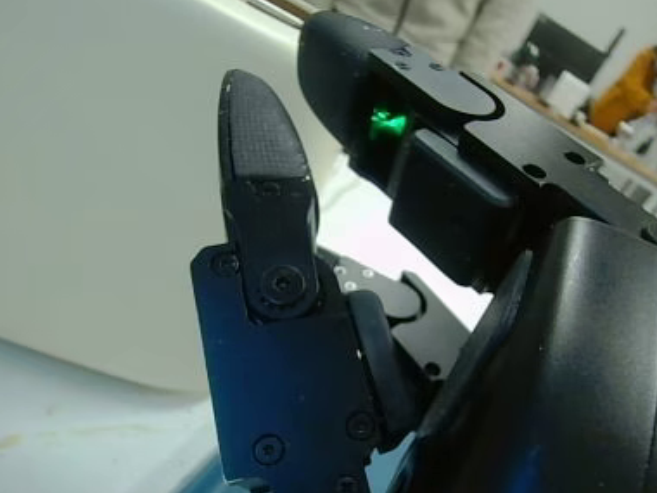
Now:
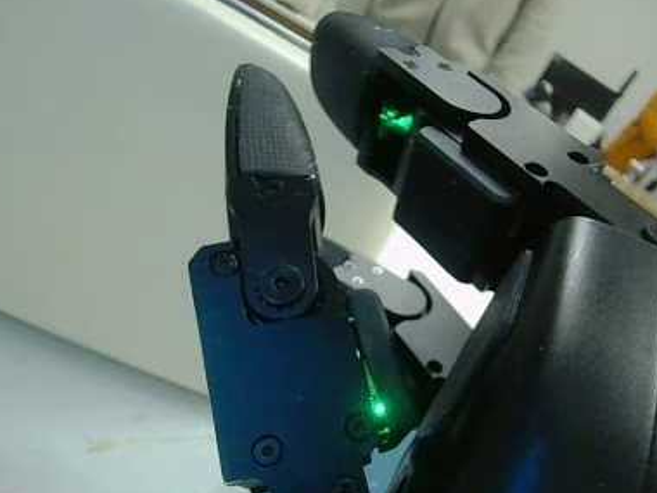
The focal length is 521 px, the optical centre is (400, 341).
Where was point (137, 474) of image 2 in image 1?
[44, 471]
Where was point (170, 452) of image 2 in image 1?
[84, 445]
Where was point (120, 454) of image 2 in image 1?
[25, 449]
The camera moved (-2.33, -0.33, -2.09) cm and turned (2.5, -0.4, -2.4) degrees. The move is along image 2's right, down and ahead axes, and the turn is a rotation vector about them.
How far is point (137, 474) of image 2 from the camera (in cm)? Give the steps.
In image 1: (44, 471)
Lens distortion: small
Without the rotation = (44, 471) rotated by (-2.5, 0.4, 2.4) degrees = (40, 480)
Parallax in x = 40 - 137 = -97 px
Pixels from centre = 40 - 400 = -360 px
Depth = (focal length × move right - pixels from centre × move ahead) / parallax = (521 × (-2.33) - (-360) × (-2.09)) / (-97) = (-1213.93 - 752.4) / (-97) = -1966.33 / (-97) = 20.3 cm
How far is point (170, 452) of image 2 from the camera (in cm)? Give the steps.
In image 1: (84, 445)
Lens distortion: small
Without the rotation = (84, 445) rotated by (-2.5, 0.4, 2.4) degrees = (82, 455)
Parallax in x = 82 - 170 = -88 px
Pixels from centre = 82 - 400 = -318 px
Depth = (focal length × move right - pixels from centre × move ahead) / parallax = (521 × (-2.33) - (-318) × (-2.09)) / (-88) = (-1213.93 - 664.62) / (-88) = -1878.55 / (-88) = 21.3 cm
